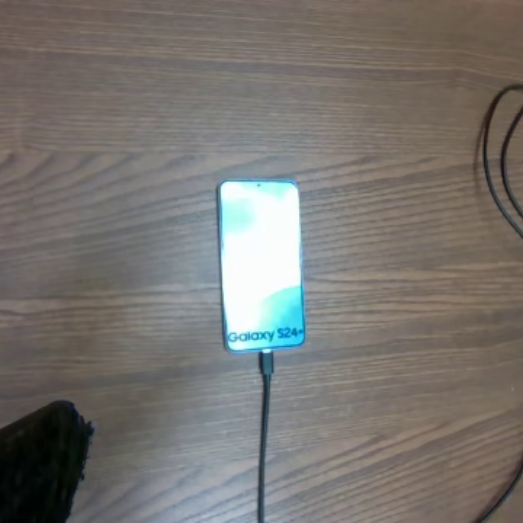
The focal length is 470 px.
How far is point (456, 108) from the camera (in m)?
0.532
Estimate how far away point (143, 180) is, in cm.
42.4
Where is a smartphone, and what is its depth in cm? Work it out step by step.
Position in the image: (259, 202)
Endpoints: (257, 180), (265, 349)
Size in pixels = √((265 − 257)² + (349 − 180)²) = 169 px
Actual size ≈ 15.8 cm
Depth = focal length × actual size / size in pixels = 470 × 15.8 / 169 = 43.9 cm
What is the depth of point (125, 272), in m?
0.414
